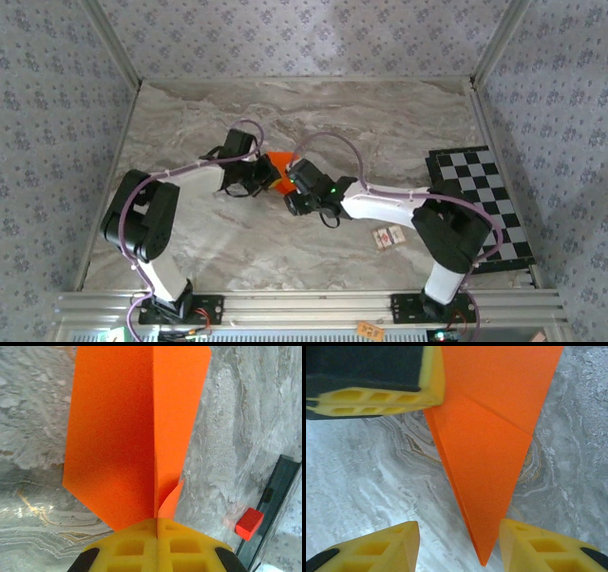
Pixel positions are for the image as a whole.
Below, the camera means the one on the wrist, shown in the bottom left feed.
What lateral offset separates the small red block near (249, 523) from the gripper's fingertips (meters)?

Right 0.189 m.

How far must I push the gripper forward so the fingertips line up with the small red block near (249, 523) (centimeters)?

21.1 cm.

